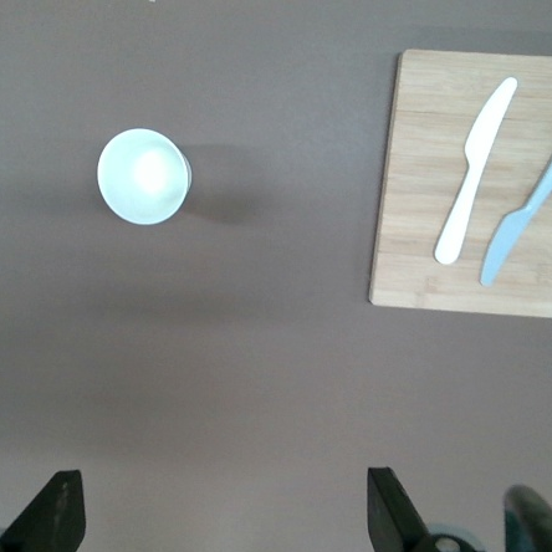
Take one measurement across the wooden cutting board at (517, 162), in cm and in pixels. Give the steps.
True size ≈ 23.8 cm
Opposite edges: (509, 314), (523, 56)
Size in the image = √((523 − 509)² + (314 − 56)²) = 258 px
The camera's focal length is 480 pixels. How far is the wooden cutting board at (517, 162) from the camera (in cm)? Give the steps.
Distance = focal length × true size / size in the image = 480 × 23.8 / 258 = 44.3 cm
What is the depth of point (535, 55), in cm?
42.7
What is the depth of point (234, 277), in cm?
49.5
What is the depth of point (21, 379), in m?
0.536
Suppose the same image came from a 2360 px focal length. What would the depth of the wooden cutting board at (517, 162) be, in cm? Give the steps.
Distance = focal length × true size / size in the image = 2360 × 23.8 / 258 = 217.7 cm
